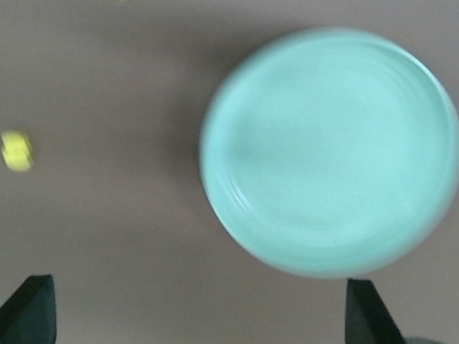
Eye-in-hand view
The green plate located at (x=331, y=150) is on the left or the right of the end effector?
right

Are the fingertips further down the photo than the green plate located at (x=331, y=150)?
yes

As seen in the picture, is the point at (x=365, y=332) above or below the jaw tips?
below

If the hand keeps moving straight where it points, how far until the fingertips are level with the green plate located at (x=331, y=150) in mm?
236

